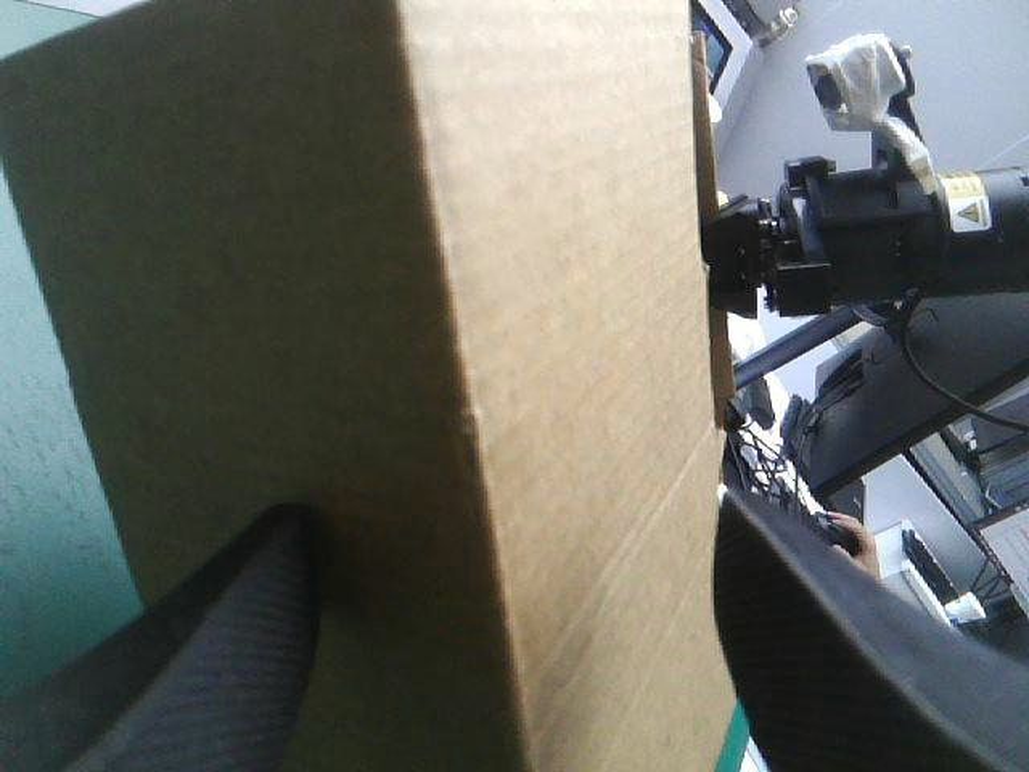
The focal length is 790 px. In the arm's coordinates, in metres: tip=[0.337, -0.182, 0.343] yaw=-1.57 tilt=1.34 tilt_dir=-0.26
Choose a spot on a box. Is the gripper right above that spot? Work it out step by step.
Box: pixel (365, 253)
Where the gripper would land: (518, 555)
Error right in the picture ~ -0.047 m
Error up in the picture ~ 0.012 m
Picture right, in the arm's axes = (cos(yaw), sin(yaw)) = (cos(-1.57), sin(-1.57)) = (0.001, -1.000)
Picture up, in the arm's axes = (-sin(yaw), cos(yaw)) = (1.000, 0.001)
Move = error right * picture right + error up * picture up = -0.047 * (0.001, -1.000) + 0.012 * (1.000, 0.001) = (0.012, 0.047) m
Target = tip + move = (0.337, -0.182) + (0.012, 0.047) = (0.349, -0.135) m
Length of the move = sqrt(0.012**2 + 0.047**2) = 0.049 m
Lined up (within 0.02 m)? 0.049 >= 0.02, so no
